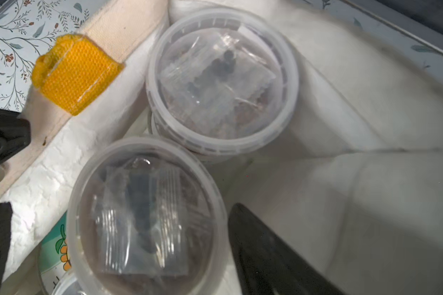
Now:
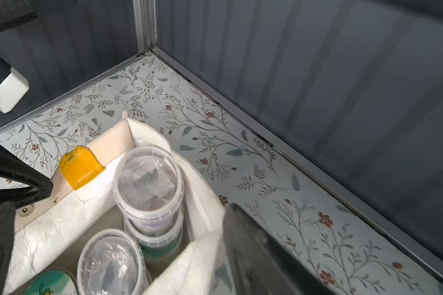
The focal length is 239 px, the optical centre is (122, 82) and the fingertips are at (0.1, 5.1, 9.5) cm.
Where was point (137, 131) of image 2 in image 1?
out of view
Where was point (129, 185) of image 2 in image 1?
[183, 92]
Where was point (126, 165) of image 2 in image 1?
[166, 55]
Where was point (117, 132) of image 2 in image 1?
out of view
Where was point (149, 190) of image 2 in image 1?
[225, 93]
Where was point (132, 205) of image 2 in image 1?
[198, 129]
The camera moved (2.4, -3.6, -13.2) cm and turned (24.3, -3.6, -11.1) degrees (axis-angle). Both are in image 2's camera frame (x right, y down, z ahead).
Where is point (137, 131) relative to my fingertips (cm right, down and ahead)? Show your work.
Same point in image 1: out of view, so can't triangulate
Depth ~ 25.9 cm
Right of the camera ~ 1.5 cm
Down from the camera ~ 4.9 cm
Offset = (right, down, depth) - fingertips = (1.5, 4.9, 25.9) - (0.1, 5.1, 9.5) = (1.4, -0.2, 16.4) cm
Between the fingers? no
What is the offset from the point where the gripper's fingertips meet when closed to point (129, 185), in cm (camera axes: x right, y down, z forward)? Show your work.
Same point in image 1: (183, 92)
Lens distortion: small
With the camera's turn undone = (183, 92) rotated by (-24.3, 3.6, 11.1) degrees = (194, 219)
Shift in x = 194 - 129 = 65 px
Pixels from centre = 194 - 122 = 72 px
Depth = (focal length * move right - pixels from centre * move ahead) / shift = (239 * 2.4 - 72 * (-13.2)) / 65 = (573.6 - (-950.4)) / 65 = 1524 / 65 = 23.4 cm
Right of the camera ~ 0.7 cm
Down from the camera ~ 9.4 cm
Offset = (right, down, depth) - fingertips = (0.7, 9.4, 23.4) - (0.1, 5.1, 9.5) = (0.6, 4.3, 13.9) cm
Between the fingers? no
